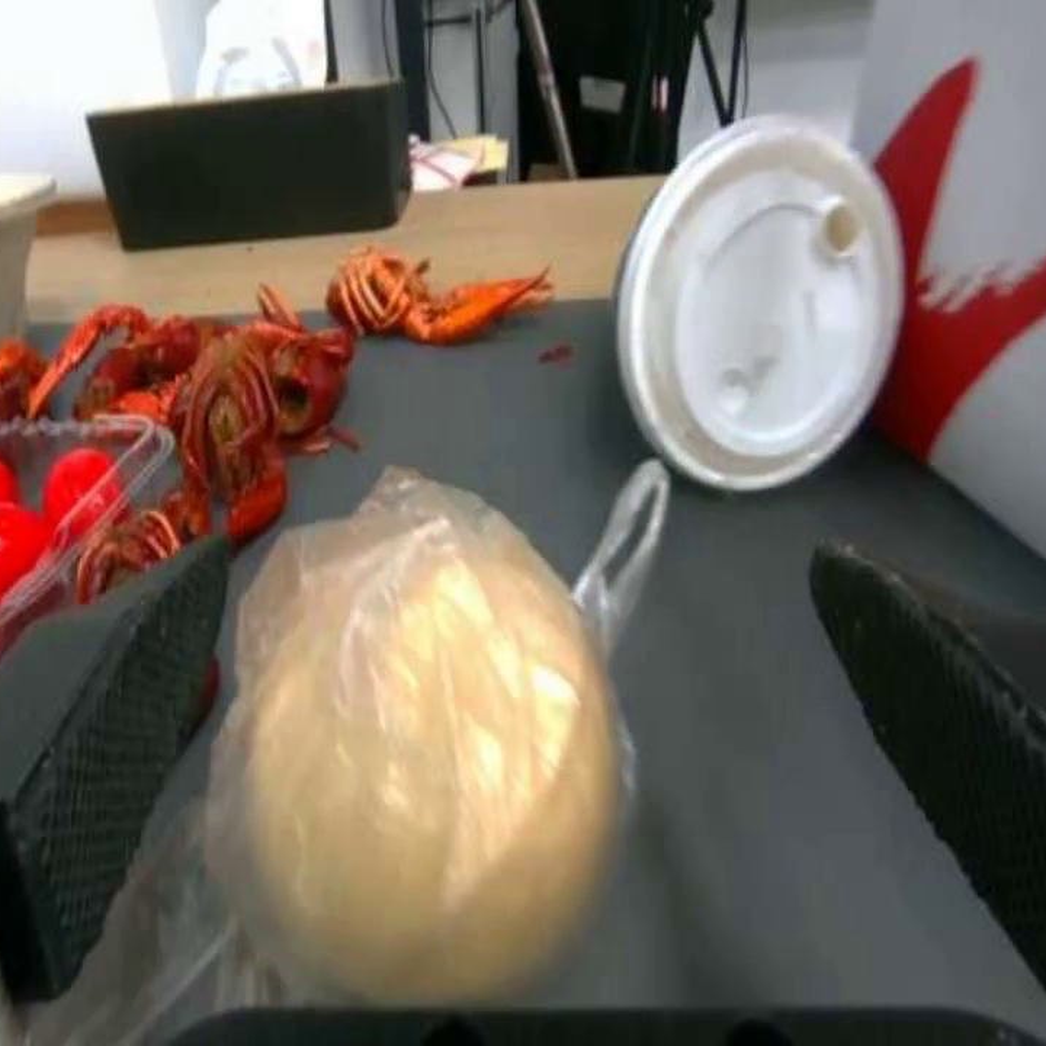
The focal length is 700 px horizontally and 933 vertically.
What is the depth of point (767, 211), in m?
0.22
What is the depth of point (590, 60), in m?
2.42
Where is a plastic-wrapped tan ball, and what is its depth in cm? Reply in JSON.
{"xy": [423, 738], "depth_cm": 12.4}
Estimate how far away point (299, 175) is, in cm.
53.3
